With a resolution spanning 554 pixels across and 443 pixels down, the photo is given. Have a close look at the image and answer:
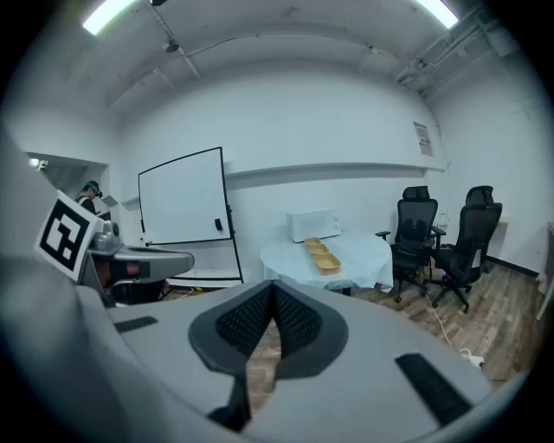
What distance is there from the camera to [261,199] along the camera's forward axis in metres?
1.459

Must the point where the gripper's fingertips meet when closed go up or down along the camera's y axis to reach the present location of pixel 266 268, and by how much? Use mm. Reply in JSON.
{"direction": "down", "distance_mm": 253}

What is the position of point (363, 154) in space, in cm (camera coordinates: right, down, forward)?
(98.7, -73.7, 125.7)

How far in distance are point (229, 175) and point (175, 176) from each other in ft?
1.927

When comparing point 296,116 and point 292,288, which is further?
point 296,116

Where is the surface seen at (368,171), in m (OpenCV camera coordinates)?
(1.161, -0.596, 1.418)

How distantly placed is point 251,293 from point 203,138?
1698 mm

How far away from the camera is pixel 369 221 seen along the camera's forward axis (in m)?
1.479

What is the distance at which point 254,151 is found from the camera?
4.108ft

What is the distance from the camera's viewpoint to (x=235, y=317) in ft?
0.210

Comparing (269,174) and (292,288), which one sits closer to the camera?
(292,288)

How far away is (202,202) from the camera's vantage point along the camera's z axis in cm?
115.6

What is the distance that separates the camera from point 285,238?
131.1 cm

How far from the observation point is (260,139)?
1.240 metres

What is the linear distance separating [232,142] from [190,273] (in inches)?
69.59

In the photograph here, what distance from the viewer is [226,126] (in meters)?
1.218

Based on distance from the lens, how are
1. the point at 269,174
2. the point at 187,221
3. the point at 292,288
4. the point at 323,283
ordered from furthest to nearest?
the point at 269,174, the point at 187,221, the point at 323,283, the point at 292,288

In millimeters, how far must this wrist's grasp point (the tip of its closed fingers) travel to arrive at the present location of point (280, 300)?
20

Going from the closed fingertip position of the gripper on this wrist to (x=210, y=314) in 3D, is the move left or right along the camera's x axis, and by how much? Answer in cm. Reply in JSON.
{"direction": "left", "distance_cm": 2.7}

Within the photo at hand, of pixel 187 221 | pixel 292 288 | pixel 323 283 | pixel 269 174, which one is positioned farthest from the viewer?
pixel 269 174

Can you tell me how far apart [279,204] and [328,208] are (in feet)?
1.869

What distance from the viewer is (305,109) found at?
1.206 metres

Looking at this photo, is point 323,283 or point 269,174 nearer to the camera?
point 323,283

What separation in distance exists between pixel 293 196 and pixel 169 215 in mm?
1387

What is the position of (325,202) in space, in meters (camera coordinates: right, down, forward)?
(0.556, -0.181, 1.460)

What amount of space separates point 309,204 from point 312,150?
1.925 feet

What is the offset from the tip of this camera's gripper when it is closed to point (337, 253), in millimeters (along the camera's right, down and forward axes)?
(403, 176, 698)
